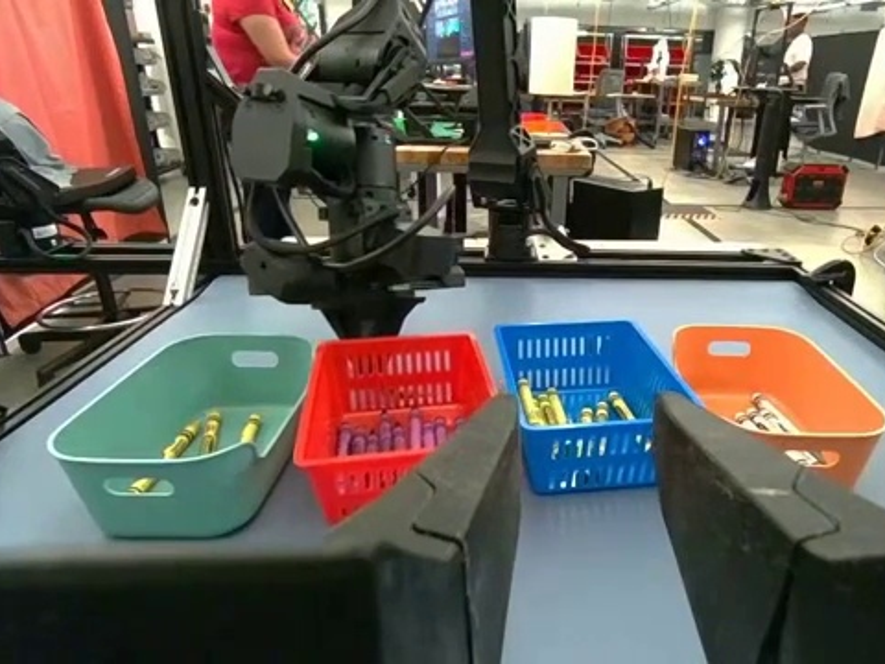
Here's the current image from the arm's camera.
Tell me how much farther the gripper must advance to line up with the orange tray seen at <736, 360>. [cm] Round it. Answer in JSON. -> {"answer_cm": 34}
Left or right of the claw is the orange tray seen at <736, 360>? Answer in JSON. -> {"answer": "right"}
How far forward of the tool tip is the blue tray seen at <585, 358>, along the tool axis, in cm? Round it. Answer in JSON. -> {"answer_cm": 35}
